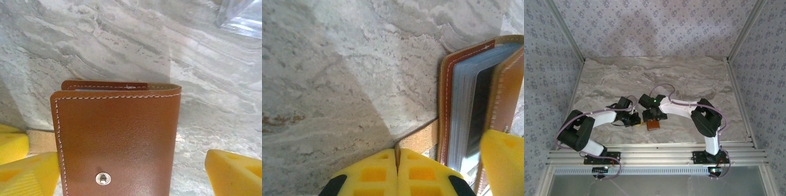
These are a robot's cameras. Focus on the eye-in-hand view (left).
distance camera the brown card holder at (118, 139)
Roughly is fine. about 9 centimeters
